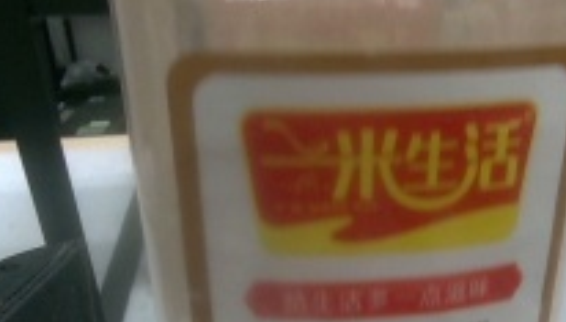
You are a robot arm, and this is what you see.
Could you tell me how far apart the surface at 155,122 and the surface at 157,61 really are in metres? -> 0.008m
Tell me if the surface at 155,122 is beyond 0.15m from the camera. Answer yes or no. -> no
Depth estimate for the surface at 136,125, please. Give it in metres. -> 0.084m
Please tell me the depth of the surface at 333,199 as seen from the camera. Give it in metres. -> 0.077m
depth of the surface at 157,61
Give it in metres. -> 0.077m
